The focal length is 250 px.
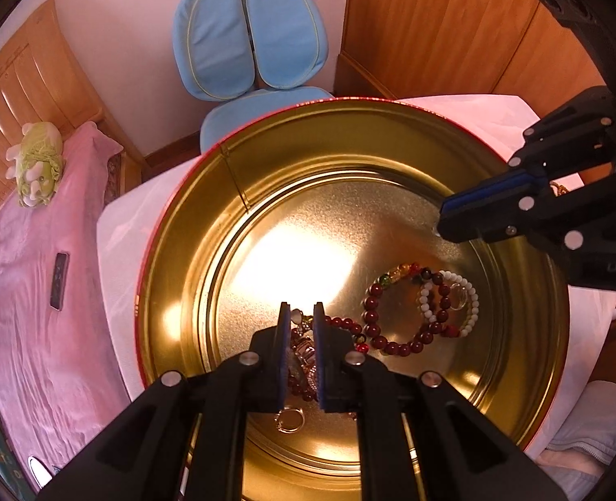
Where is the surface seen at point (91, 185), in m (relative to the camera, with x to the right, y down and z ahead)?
(-0.629, -0.189, 0.504)

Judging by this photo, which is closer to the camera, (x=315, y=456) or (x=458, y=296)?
(x=315, y=456)

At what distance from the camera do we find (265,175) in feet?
0.598

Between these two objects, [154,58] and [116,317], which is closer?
[116,317]

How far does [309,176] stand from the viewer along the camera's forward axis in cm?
20.3

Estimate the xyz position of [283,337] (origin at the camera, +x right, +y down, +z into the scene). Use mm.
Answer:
(-9, 33, 92)

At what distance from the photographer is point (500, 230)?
8.0 cm

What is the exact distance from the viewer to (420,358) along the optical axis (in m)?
0.164

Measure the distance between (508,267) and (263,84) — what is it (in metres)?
0.834

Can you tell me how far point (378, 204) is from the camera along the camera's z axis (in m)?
0.203

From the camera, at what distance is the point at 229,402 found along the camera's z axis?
0.057m

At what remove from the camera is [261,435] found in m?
0.143

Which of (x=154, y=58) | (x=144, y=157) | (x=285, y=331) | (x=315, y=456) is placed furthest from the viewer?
(x=144, y=157)

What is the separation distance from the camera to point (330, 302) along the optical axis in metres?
0.177

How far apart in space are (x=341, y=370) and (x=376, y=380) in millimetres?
14

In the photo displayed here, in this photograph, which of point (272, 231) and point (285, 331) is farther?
point (272, 231)

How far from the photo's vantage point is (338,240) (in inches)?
7.57

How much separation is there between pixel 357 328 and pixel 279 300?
5.9 cm

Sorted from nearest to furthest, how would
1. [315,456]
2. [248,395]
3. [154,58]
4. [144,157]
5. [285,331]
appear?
[248,395], [285,331], [315,456], [154,58], [144,157]

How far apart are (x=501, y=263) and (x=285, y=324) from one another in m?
0.198

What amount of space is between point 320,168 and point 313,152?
1.9 cm

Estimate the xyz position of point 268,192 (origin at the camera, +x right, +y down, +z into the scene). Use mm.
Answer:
(-32, -47, 195)

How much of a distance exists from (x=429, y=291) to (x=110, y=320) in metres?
0.276
